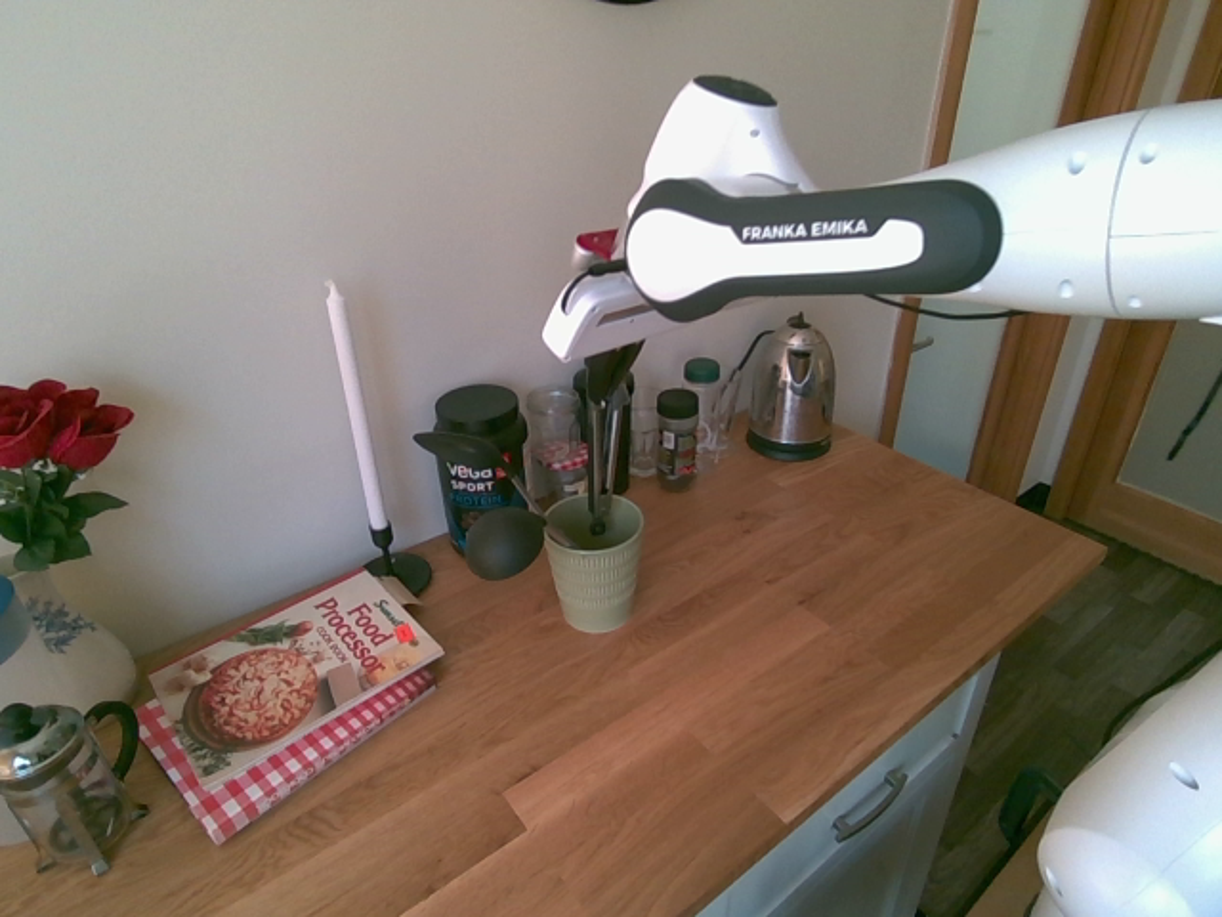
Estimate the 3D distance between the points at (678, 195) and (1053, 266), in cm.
23.2
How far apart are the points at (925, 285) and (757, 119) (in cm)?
21.6
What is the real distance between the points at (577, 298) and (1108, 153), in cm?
39.0
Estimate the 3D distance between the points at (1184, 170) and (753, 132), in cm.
28.7
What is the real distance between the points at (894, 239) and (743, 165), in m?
0.191
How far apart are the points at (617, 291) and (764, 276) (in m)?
0.202
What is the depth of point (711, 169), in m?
0.590
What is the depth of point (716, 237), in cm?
49.8
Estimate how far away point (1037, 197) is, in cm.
40.3
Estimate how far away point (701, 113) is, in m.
0.571
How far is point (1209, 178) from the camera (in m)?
0.356
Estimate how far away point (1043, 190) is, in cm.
40.2
